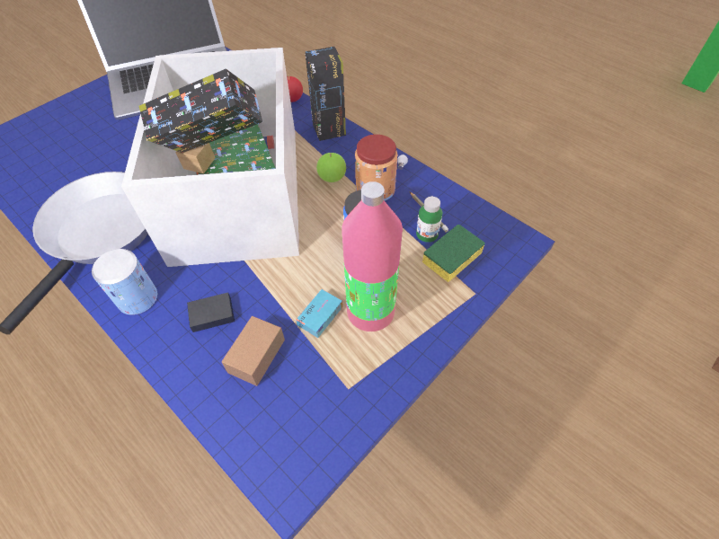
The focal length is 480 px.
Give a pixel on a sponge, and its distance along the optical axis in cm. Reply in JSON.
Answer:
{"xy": [453, 252], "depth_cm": 92.0}

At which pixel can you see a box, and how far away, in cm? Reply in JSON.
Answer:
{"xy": [210, 312], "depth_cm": 86.4}

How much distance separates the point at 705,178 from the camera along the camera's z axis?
2060 millimetres

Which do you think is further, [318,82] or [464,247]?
[318,82]

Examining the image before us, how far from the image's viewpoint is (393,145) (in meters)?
0.967

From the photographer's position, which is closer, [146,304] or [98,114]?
[146,304]

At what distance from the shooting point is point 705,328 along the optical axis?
164.2 cm

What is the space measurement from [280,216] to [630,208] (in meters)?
1.669

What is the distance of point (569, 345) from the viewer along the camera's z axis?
1.610m

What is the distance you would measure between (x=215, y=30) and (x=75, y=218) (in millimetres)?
700

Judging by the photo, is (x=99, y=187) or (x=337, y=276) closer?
(x=337, y=276)

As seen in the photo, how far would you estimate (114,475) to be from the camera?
1386 millimetres

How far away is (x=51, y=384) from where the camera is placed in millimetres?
1550

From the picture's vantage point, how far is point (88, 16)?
126.5cm

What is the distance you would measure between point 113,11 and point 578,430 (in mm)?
1766

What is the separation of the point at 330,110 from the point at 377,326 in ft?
1.776

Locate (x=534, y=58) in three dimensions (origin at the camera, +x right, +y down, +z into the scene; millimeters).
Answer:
(946, -1140, 2602)

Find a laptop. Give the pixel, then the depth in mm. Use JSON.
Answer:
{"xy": [145, 38], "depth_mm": 1325}

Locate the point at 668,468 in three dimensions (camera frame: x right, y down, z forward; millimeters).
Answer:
(887, 572, 1381)

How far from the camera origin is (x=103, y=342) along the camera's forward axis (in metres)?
1.635
